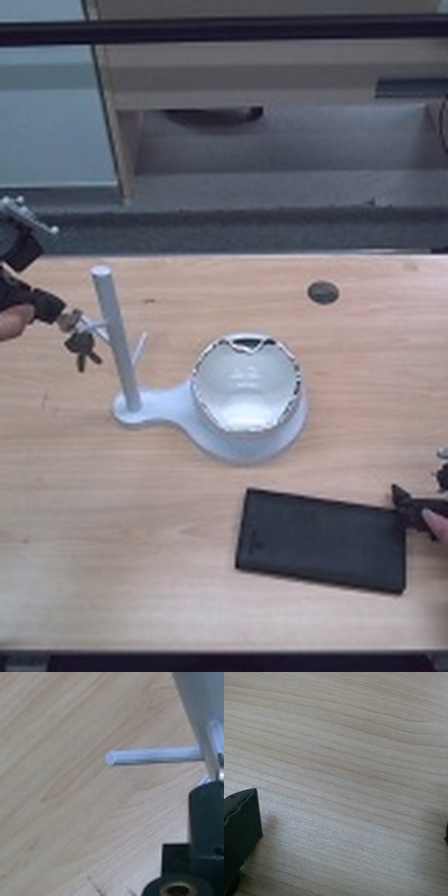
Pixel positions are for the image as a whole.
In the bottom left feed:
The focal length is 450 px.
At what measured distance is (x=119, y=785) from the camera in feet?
1.283

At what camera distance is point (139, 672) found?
16.29 inches

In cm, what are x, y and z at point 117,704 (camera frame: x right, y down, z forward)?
(0.6, -7.2, 41.2)

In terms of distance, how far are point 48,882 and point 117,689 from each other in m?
0.180

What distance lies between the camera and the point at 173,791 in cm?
37.6

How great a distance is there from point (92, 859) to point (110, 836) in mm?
24

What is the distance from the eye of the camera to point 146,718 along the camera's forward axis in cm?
40.0

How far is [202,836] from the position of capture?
0.277 feet

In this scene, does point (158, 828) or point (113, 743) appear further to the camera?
point (113, 743)

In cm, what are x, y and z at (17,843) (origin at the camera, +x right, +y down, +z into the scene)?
(-7.9, 5.1, 40.4)

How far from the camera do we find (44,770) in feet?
1.363

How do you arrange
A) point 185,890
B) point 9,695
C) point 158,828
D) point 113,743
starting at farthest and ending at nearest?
1. point 9,695
2. point 113,743
3. point 158,828
4. point 185,890

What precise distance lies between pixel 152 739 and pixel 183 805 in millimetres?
66

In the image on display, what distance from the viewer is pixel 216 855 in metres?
0.078

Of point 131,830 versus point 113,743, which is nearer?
point 131,830

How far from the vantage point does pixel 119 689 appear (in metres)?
0.415

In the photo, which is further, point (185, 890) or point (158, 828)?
point (158, 828)

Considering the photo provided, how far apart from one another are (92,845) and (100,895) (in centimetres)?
4.2

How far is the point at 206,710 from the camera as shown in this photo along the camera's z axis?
0.162m

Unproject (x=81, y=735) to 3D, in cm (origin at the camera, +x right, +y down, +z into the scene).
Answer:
(-2.5, -4.3, 41.4)

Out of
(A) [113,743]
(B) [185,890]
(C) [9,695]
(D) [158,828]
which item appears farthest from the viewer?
(C) [9,695]

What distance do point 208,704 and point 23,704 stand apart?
0.307 metres

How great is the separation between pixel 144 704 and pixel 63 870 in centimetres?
16.0
